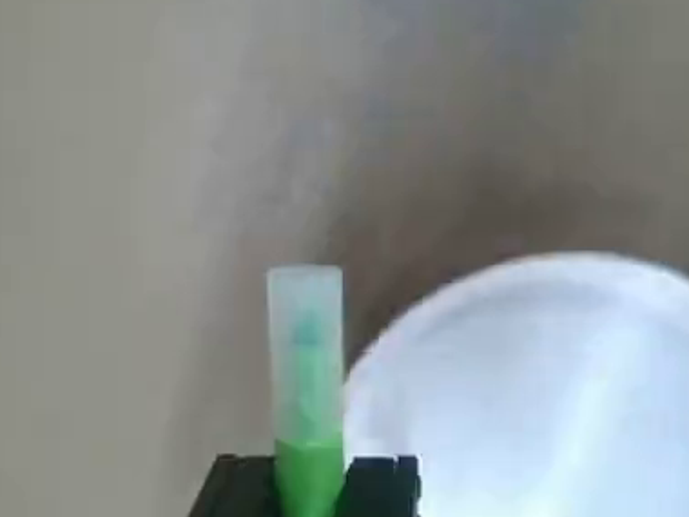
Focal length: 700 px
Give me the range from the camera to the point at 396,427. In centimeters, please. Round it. Around 27 cm.
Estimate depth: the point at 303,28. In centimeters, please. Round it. Around 24 cm.
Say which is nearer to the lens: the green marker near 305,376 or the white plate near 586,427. The green marker.
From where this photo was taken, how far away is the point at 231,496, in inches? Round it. Around 5 in.
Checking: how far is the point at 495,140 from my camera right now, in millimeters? Around 251 mm.
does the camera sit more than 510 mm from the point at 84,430 No.
